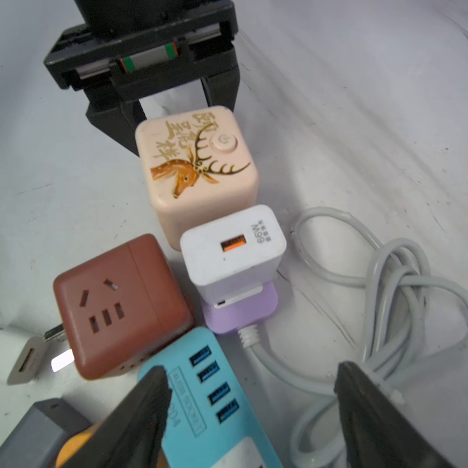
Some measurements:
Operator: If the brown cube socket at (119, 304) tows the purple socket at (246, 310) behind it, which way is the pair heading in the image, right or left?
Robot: Left.
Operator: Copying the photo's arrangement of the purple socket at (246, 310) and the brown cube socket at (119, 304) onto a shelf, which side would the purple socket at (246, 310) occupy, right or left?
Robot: Right.
